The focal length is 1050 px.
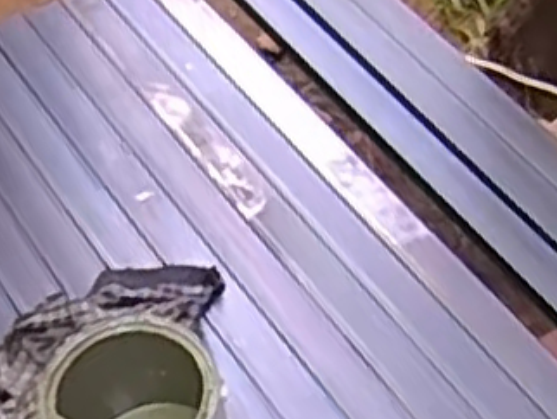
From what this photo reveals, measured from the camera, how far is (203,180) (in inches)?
53.67

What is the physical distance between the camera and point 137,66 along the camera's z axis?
150.4 centimetres

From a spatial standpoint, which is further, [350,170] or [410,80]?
[410,80]

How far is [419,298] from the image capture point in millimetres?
1216

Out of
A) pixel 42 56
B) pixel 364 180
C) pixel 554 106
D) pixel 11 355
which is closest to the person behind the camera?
pixel 11 355

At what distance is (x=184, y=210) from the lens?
1346 millimetres

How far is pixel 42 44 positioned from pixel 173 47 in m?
0.186

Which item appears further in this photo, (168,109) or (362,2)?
(362,2)

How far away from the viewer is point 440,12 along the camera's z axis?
1.956 meters

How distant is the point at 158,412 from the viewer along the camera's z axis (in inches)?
43.97

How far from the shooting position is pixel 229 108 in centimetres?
146.1

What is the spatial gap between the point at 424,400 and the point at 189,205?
399 millimetres

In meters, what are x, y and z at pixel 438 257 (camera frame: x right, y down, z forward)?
(0.193, 0.058, 1.259)

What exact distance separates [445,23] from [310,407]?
984mm

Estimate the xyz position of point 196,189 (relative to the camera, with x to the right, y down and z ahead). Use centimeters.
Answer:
(-10.6, -2.5, 135.7)

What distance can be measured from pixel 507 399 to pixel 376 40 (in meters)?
0.728

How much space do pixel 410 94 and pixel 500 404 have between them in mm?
626

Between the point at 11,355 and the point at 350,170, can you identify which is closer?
the point at 11,355

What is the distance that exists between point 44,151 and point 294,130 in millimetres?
342

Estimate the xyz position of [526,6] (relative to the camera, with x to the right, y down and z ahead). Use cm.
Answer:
(39.1, -31.9, 166.4)

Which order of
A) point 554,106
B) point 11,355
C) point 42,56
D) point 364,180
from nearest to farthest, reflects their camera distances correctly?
point 11,355
point 364,180
point 42,56
point 554,106

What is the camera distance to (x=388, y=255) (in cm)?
125.9

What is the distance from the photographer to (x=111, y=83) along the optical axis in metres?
1.465
